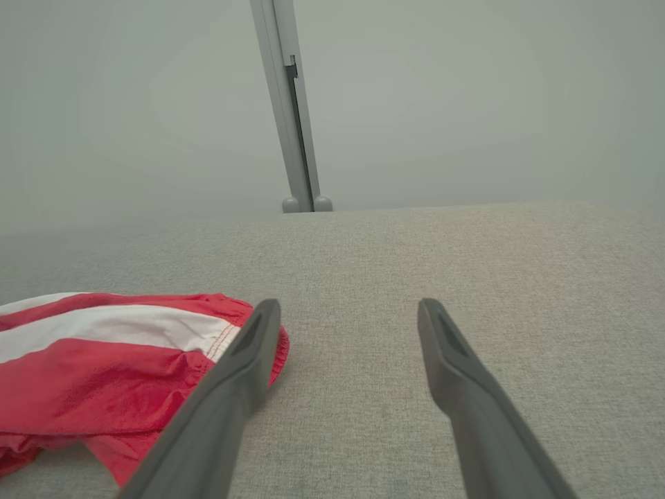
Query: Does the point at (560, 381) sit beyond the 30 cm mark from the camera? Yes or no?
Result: no
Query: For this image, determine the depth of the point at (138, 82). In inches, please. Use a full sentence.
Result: The point at (138, 82) sits 26.3 in from the camera.
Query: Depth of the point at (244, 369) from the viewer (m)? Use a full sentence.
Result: Relative to the camera, the point at (244, 369) sits at a depth of 0.076 m.
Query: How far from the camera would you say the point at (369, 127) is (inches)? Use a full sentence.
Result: The depth of the point at (369, 127) is 26.3 in.
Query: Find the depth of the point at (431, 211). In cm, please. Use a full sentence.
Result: Relative to the camera, the point at (431, 211) sits at a depth of 41.9 cm.
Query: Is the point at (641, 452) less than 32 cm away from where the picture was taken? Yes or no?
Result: yes
